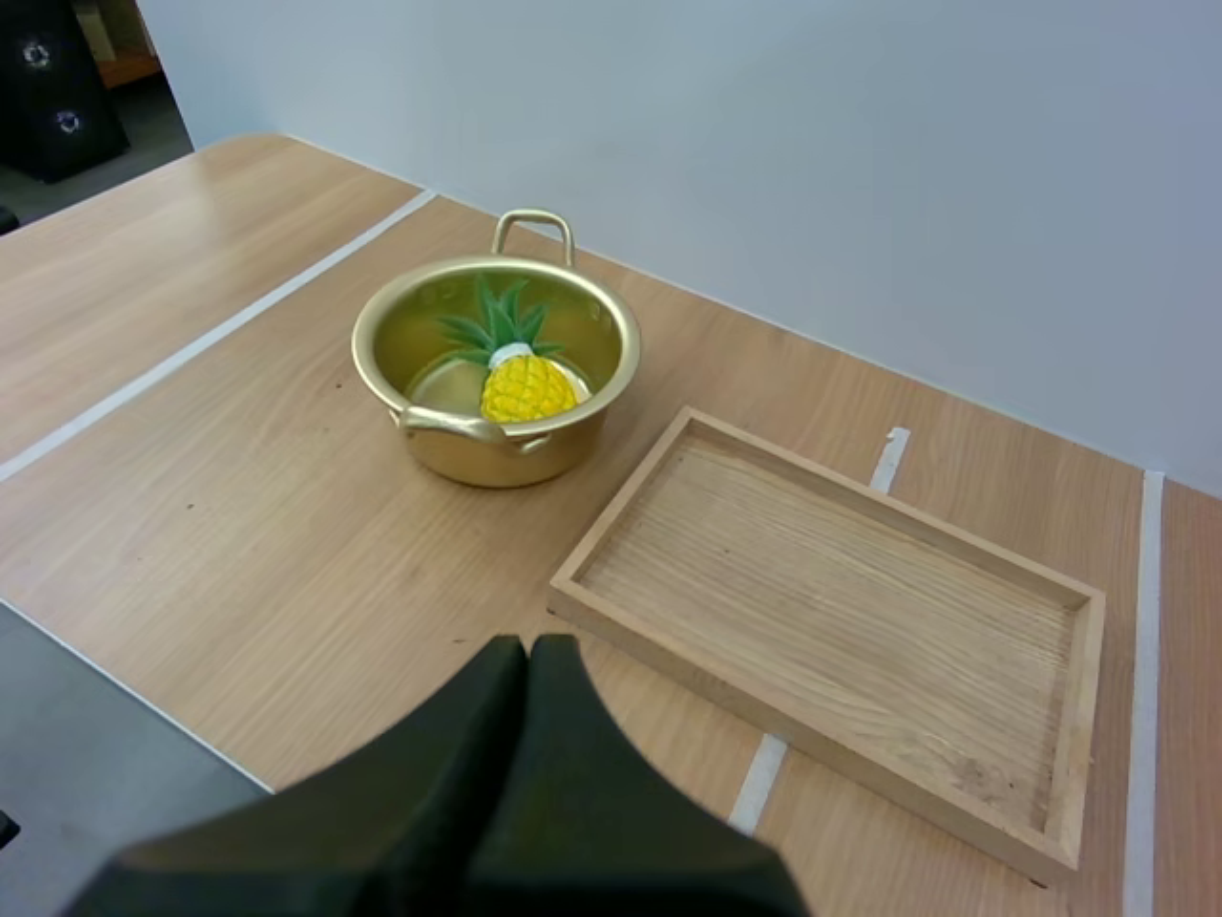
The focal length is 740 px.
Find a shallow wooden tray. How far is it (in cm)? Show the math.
Location: (902, 648)
Endpoints: (622, 490), (1088, 747)
Size in the image = √((1088 - 622)² + (747 - 490)²) = 532 px
Physical size ≈ 25.8 cm
Depth = focal length × physical size / size in the image = 740 × 25.8 / 532 = 35.9 cm
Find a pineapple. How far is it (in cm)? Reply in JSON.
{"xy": [527, 386], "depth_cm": 42.4}
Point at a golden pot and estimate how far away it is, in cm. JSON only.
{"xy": [401, 348], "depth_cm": 46.8}
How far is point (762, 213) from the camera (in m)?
0.522
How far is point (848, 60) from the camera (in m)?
0.432
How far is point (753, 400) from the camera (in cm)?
51.6
